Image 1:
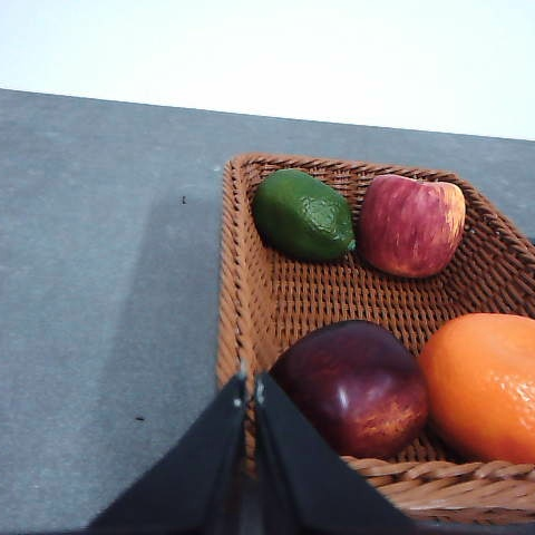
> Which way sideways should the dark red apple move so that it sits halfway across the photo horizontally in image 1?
left
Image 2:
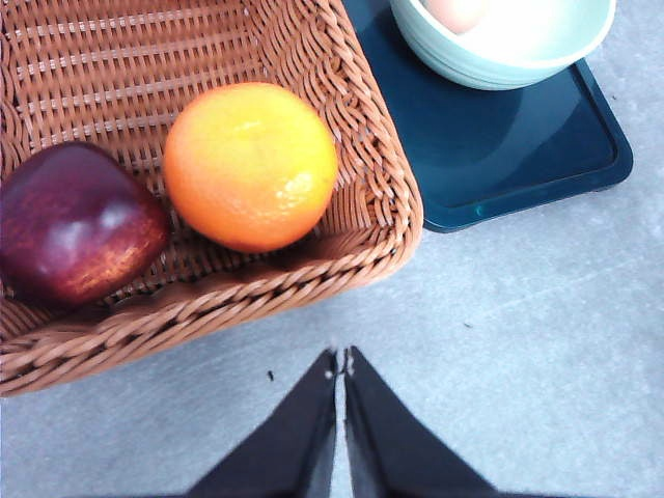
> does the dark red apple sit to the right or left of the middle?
left
